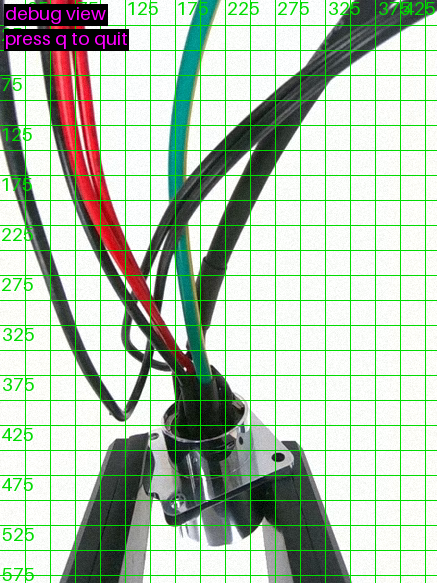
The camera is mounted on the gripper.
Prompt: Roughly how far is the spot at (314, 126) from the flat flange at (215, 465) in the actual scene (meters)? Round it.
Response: 0.13 m.

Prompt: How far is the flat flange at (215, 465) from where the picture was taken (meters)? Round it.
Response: 0.10 m.

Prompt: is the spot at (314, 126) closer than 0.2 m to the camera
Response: Yep.

